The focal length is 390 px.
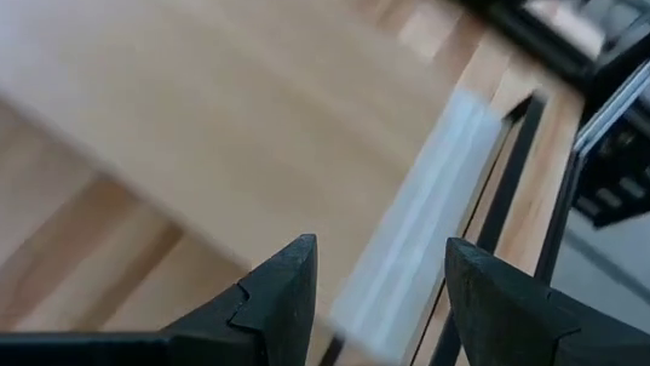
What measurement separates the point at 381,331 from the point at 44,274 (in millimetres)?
255

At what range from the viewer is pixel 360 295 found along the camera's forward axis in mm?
204

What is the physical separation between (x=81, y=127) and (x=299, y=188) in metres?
0.112

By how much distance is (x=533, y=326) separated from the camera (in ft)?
0.204

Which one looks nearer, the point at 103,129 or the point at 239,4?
the point at 103,129

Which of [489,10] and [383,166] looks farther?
[489,10]

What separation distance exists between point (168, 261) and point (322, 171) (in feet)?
0.563

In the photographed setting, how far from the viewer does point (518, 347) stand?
6.7cm

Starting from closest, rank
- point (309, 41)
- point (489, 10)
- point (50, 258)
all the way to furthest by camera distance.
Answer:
point (309, 41) → point (50, 258) → point (489, 10)

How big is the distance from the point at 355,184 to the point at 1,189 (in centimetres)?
27.7

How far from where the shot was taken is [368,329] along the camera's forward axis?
0.198 metres

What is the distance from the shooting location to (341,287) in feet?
0.667

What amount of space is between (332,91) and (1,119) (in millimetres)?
278

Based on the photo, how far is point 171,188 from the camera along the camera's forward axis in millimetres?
201

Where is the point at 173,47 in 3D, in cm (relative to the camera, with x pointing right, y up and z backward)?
(-8.7, 7.8, -23.4)

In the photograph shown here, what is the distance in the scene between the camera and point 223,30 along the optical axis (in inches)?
9.79

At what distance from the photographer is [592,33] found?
2.131 feet

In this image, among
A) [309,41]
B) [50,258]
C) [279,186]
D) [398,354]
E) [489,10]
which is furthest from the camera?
[489,10]

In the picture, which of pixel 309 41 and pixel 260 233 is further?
pixel 309 41

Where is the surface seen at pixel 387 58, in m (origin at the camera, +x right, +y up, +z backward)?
(0.045, 0.089, -0.280)

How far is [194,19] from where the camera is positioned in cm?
24.6

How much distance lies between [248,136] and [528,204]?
14.83 inches

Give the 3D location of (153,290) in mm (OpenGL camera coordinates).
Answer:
(-133, -84, -313)
